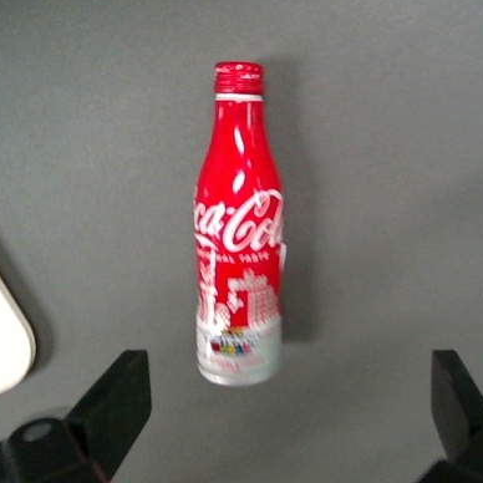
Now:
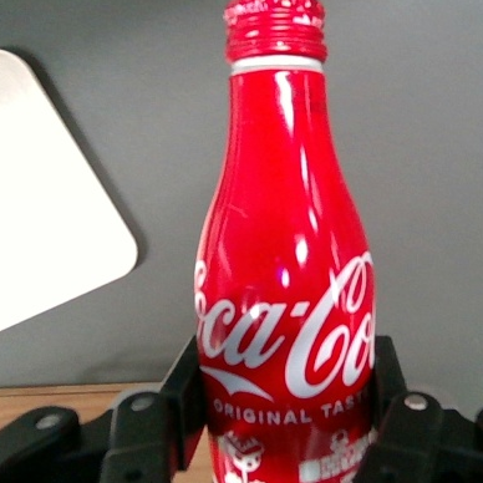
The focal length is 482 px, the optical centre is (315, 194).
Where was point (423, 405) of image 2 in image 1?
on the gripper
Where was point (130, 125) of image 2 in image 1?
[15, 148]
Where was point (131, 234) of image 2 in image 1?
[25, 322]
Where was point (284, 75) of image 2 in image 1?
moved
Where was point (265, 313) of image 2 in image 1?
moved
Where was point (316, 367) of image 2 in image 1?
moved
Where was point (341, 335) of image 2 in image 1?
moved
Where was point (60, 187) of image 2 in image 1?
out of view
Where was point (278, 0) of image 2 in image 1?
moved
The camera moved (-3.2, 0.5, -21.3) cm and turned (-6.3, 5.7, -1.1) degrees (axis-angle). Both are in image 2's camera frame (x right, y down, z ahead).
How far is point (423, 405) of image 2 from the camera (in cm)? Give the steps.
In image 1: it moves with the camera, so can't triangulate
Depth ≈ 10.4 cm
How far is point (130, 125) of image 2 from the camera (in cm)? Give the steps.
In image 1: (15, 148)
Lens distortion: small
Without the rotation = (15, 148) rotated by (6.3, -5.7, 1.1) degrees = (-61, 82)
Shift in x = -61 - 130 = -191 px
Pixels from centre = -61 - 315 = -376 px
Depth = (focal length × move right - pixels from centre × move ahead) / shift = (482 × (-3.2) - (-376) × (-21.3)) / (-191) = (-1542.4 - 8008.8) / (-191) = -9551.2 / (-191) = 50.0 cm
